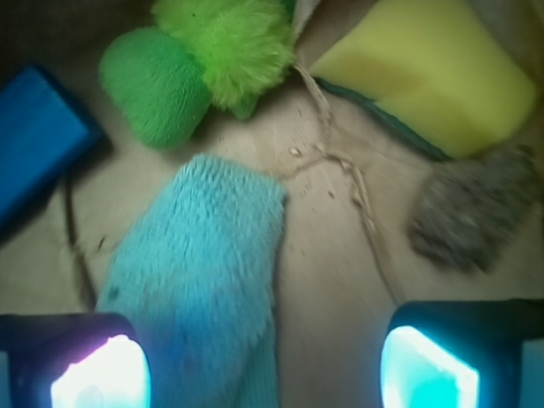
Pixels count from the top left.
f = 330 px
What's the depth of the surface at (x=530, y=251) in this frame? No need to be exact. Somewhere near 0.11 metres.
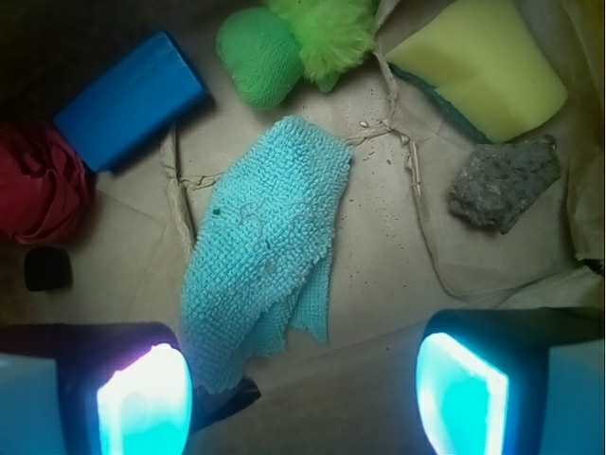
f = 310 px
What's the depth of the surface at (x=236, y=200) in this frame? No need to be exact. Somewhere near 0.12 metres.
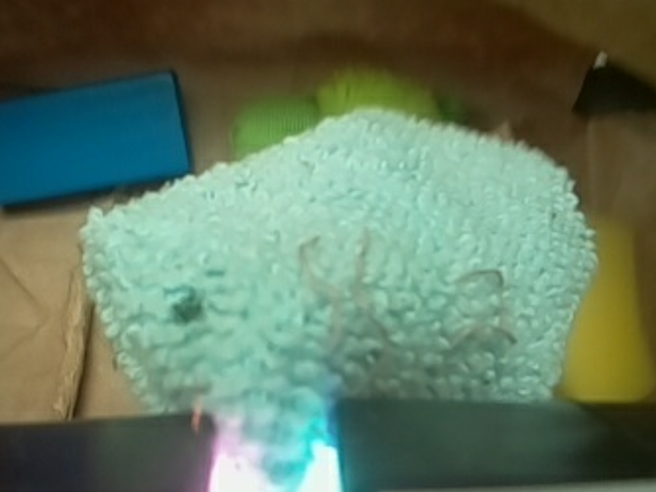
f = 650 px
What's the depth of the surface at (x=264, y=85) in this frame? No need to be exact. Somewhere near 0.20 metres.
